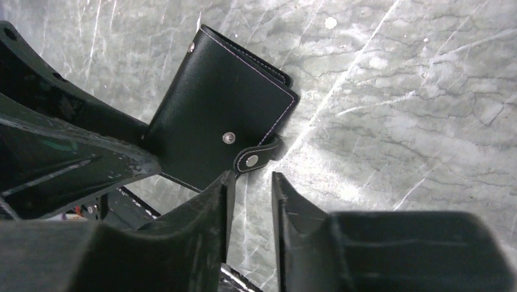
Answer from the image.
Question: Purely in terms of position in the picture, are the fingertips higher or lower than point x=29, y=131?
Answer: lower

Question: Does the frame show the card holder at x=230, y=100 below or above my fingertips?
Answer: above

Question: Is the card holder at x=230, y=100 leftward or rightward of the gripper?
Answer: left

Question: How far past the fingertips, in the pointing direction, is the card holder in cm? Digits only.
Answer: 5.2

